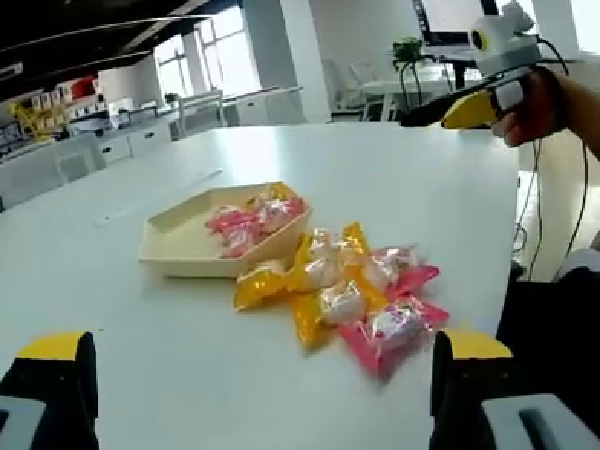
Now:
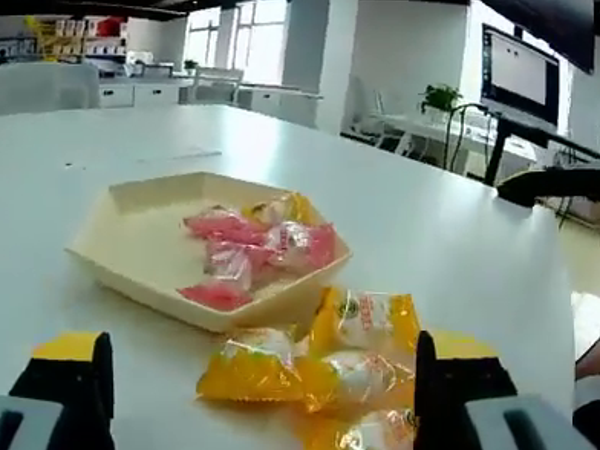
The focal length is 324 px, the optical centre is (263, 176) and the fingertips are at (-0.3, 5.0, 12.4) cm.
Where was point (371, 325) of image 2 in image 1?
[329, 245]
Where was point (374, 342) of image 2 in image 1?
[331, 253]
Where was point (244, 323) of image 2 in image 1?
[252, 262]
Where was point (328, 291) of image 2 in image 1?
[303, 235]
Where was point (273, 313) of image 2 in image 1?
[269, 252]
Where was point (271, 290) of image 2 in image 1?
[265, 240]
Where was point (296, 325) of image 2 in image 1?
[285, 258]
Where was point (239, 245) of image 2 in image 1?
[241, 225]
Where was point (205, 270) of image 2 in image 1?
[224, 245]
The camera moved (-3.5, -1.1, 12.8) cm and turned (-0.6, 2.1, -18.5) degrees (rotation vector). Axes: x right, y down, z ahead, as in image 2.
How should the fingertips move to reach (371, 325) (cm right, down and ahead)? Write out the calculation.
Same point in image 1: (329, 245)
Lens distortion: too large to triangulate
Depth ≈ 16.4 cm
Right of the camera ≈ 6.1 cm
Down from the camera ≈ 8.5 cm
From the fingertips = (right, down, depth) - fingertips = (6.1, 8.5, 16.4) - (-0.3, 5.0, 12.4) = (6.4, 3.5, 4.0) cm
Is that point where the fingertips would close? no
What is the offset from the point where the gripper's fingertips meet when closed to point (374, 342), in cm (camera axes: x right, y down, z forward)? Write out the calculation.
Same point in image 1: (331, 253)
Lens distortion: too large to triangulate
Depth ≈ 15.3 cm
Right of the camera ≈ 6.0 cm
Down from the camera ≈ 9.1 cm
From the fingertips = (right, down, depth) - fingertips = (6.0, 9.1, 15.3) - (-0.3, 5.0, 12.4) = (6.3, 4.1, 2.9) cm
Is that point where the fingertips would close? no
